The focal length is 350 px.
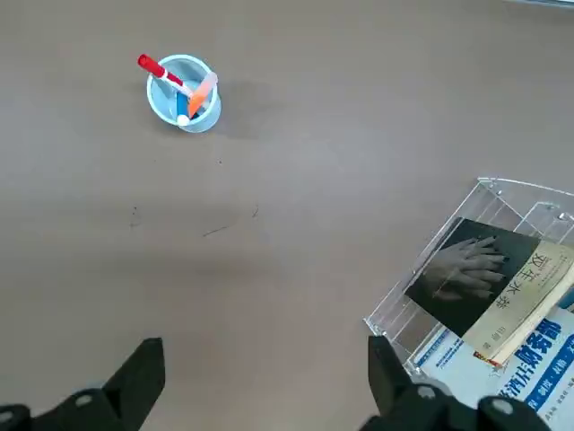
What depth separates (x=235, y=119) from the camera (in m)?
0.552

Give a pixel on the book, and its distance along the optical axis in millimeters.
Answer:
[468,270], 504 millimeters

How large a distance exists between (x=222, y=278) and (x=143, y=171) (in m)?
0.216

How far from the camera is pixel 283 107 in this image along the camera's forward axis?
555 millimetres

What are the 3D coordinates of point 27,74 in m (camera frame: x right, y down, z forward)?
(-0.398, -0.218, 0.526)

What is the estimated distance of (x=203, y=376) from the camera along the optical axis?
1.940ft

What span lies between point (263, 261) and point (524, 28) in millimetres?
576

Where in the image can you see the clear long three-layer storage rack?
(403, 311)

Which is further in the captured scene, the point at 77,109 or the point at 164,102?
the point at 77,109

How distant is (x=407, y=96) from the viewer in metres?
0.566

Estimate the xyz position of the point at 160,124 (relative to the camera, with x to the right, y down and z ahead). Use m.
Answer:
(-0.202, -0.146, 0.546)

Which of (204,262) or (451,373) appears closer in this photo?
(451,373)

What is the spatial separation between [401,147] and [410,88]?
3.80 inches

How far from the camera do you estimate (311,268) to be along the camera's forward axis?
0.584 meters

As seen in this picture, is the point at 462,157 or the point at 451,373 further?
the point at 462,157

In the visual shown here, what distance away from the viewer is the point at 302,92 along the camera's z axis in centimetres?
55.5

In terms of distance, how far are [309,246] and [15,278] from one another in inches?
18.84

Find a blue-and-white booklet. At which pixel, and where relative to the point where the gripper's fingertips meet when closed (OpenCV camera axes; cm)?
(529, 360), offset (28.9, 11.2, 24.4)

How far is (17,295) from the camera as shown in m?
0.558

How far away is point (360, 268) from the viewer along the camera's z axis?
59.0cm
